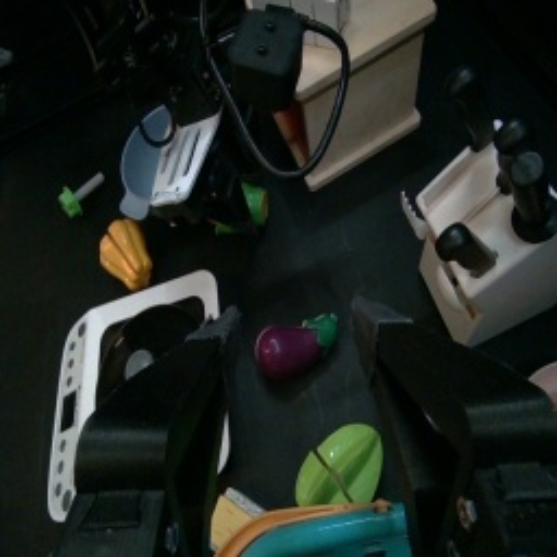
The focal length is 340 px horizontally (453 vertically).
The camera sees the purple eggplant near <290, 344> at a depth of 307 millimetres.
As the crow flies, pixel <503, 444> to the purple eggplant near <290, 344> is 240 millimetres.
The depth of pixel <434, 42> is 473 millimetres.
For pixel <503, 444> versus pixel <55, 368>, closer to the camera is pixel <503, 444>.
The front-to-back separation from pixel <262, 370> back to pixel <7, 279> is 106 millimetres.
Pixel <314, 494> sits 254 millimetres from the camera.
